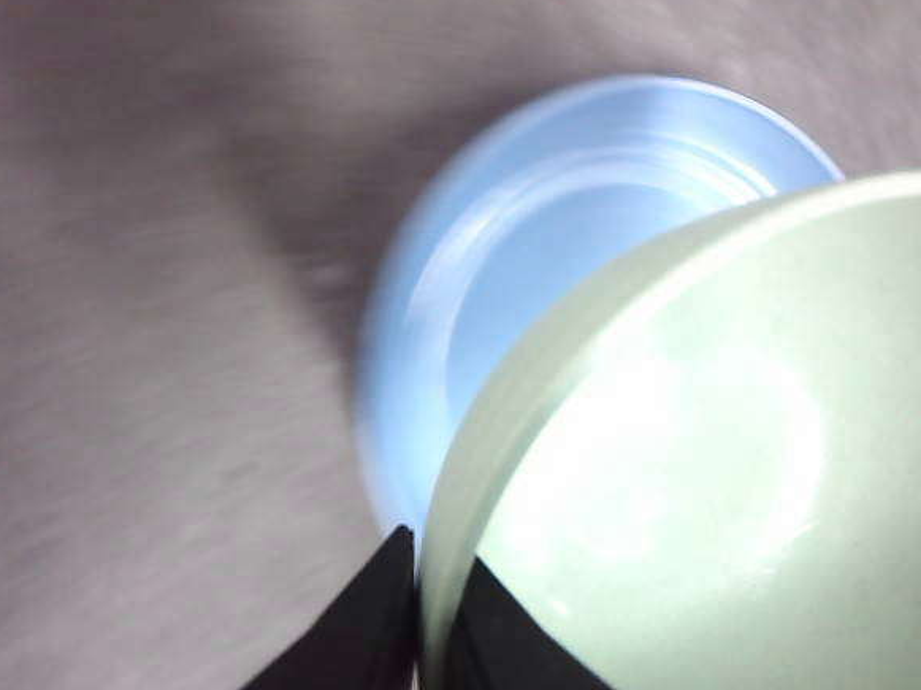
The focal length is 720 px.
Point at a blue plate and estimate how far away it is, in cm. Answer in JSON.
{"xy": [601, 165], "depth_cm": 25.8}
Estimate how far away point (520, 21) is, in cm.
25.3
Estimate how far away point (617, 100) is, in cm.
24.3
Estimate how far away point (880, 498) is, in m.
0.156
